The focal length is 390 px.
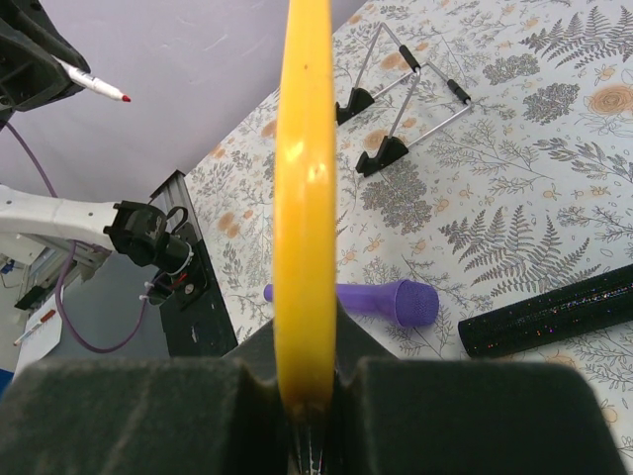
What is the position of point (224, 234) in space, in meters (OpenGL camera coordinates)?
(-0.164, 0.014, -0.689)

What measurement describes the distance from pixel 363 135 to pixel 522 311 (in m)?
0.380

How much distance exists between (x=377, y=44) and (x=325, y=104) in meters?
0.748

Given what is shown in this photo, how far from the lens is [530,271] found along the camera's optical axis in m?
0.367

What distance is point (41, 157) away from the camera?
0.792m

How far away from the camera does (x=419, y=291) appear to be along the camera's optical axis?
0.377 metres

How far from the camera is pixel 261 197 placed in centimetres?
68.1

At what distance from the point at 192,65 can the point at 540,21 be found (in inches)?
25.02

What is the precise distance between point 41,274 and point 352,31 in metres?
1.005

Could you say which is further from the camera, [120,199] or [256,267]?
[120,199]

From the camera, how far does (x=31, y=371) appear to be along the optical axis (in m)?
0.035

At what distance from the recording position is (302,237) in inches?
2.37

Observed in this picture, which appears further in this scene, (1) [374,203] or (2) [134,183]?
(2) [134,183]

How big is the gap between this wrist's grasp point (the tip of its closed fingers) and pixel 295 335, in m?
0.087

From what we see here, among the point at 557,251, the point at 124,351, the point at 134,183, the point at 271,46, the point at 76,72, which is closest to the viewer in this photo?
the point at 76,72

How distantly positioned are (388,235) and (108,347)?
0.569 metres

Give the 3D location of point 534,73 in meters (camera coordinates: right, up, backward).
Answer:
(0.273, 0.211, -0.483)

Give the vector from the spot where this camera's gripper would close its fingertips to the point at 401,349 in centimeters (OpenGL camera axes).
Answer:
(8.8, -9.2, -25.2)

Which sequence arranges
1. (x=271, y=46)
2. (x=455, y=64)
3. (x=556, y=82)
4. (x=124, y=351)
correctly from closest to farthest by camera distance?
(x=556, y=82) < (x=455, y=64) < (x=124, y=351) < (x=271, y=46)

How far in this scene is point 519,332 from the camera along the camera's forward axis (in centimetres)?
31.7

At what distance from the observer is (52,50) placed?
0.292 meters

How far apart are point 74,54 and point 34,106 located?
0.070 m

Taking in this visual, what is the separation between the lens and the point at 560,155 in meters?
0.408

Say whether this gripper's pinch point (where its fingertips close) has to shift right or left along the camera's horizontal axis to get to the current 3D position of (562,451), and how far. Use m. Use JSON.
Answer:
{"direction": "right", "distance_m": 0.020}

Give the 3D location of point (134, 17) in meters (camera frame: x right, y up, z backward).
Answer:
(-0.342, 0.420, -0.720)

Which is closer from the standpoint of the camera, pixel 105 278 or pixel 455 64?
pixel 455 64

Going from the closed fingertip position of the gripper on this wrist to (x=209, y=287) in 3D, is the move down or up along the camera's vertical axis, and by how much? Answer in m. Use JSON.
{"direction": "down", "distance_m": 0.056}
